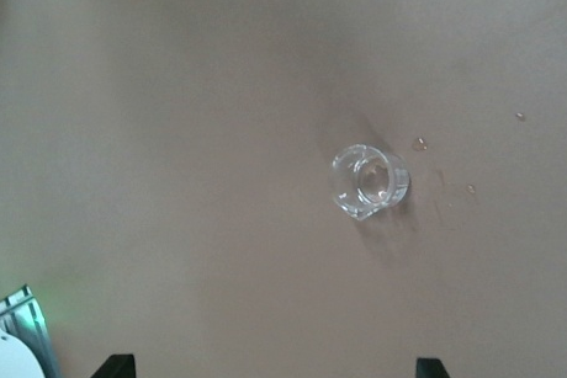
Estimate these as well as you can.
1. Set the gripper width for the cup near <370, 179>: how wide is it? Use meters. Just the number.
0.062
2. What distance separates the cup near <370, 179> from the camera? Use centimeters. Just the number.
38.7
